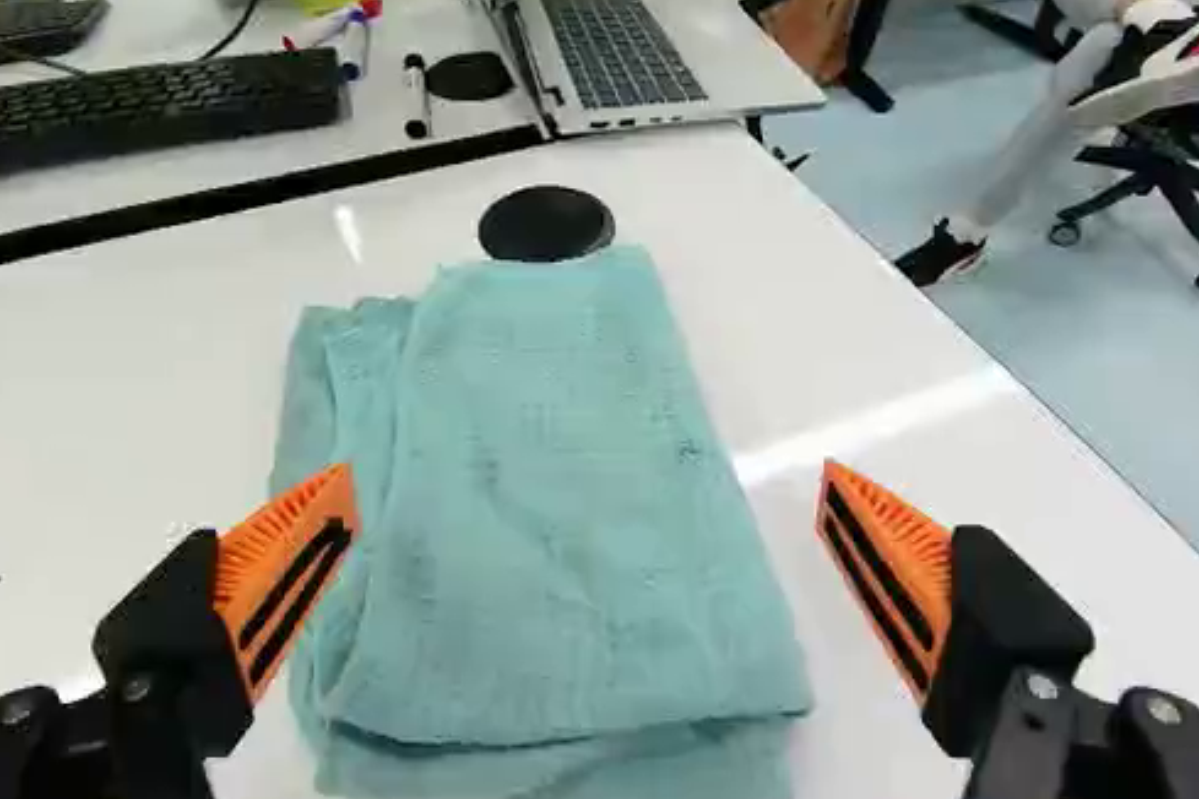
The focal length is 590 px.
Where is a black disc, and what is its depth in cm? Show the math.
Location: (545, 224)
Edges: (479, 224), (614, 224)
Span in pixels = 614 − 479 = 135 px
True span ≈ 9.0 cm
Depth = focal length × true span ÷ span in pixels = 590 × 9.0 ÷ 135 = 39.3 cm
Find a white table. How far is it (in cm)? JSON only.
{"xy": [42, 378], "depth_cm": 31.1}
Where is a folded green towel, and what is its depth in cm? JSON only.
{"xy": [562, 496], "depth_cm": 25.2}
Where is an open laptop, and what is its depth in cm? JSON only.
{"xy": [636, 47], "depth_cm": 52.8}
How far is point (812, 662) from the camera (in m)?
0.218
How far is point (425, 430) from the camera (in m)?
0.269
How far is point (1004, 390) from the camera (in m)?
0.303
